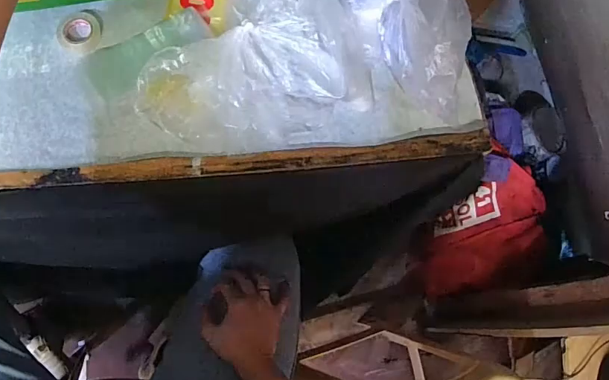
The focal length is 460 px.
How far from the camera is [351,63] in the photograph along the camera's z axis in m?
0.41

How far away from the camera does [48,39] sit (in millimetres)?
361

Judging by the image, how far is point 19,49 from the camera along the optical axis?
354 millimetres

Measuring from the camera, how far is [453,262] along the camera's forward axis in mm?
1189

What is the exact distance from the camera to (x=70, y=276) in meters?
0.91

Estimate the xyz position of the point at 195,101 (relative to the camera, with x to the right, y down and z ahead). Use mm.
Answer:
(-92, -75, 376)

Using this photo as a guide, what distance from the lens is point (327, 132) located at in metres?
0.42

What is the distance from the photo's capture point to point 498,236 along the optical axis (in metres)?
1.16

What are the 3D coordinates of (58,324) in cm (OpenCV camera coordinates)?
(-53.7, 32.0, 89.1)

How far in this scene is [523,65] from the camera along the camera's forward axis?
148.1 centimetres

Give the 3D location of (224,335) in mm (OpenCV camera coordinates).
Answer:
(-95, 185, 551)

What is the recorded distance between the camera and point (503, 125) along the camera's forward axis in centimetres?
117.9
